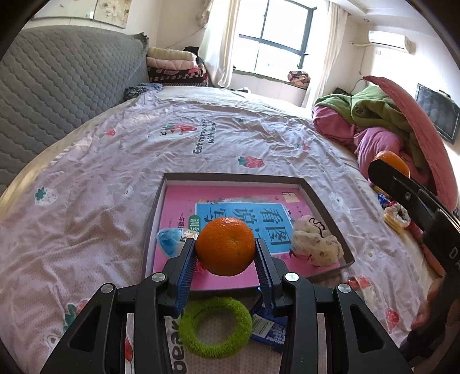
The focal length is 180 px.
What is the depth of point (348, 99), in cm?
72.5
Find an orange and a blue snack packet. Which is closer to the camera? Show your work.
Orange: at (226, 244), depth ≈ 10.0 cm
Blue snack packet: at (270, 328), depth ≈ 14.7 cm
Comparison: 10.0 < 14.7
Answer: orange
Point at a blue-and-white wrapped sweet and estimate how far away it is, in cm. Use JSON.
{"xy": [170, 242], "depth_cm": 18.5}
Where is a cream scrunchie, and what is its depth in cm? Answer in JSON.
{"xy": [316, 244], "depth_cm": 20.8}
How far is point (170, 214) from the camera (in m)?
0.285
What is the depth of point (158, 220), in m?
0.266
